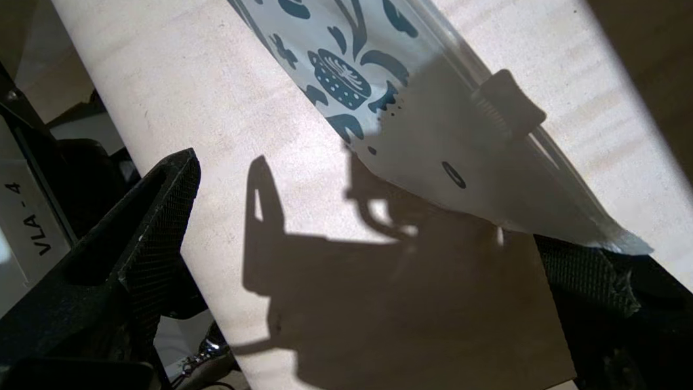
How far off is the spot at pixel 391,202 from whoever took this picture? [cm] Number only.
17.7
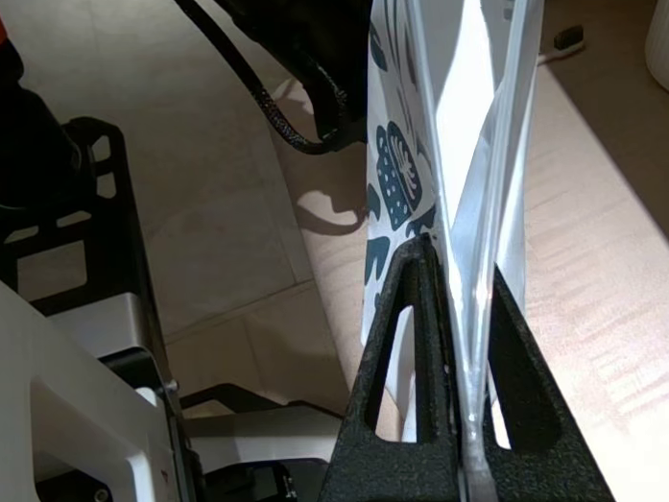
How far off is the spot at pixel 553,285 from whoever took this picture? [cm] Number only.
35.5
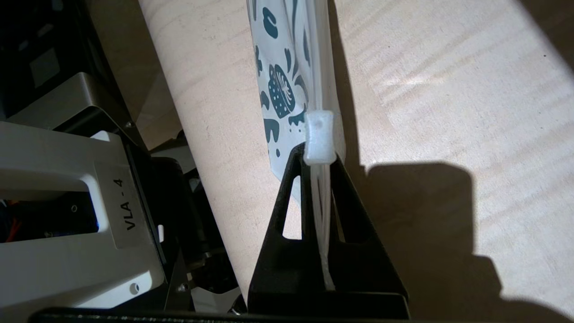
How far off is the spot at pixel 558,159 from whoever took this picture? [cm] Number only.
12.9
